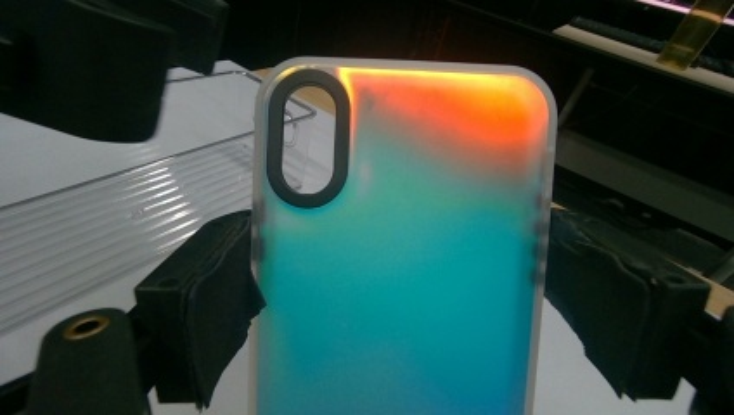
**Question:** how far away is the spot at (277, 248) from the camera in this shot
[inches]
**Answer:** Roughly 3.2 inches from the viewpoint.

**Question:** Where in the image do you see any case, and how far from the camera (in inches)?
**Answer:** (407, 260), 3.2 inches

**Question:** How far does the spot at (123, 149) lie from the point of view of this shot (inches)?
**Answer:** That's 13.0 inches.

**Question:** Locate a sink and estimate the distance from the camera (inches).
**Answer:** The camera can't see the sink from here.

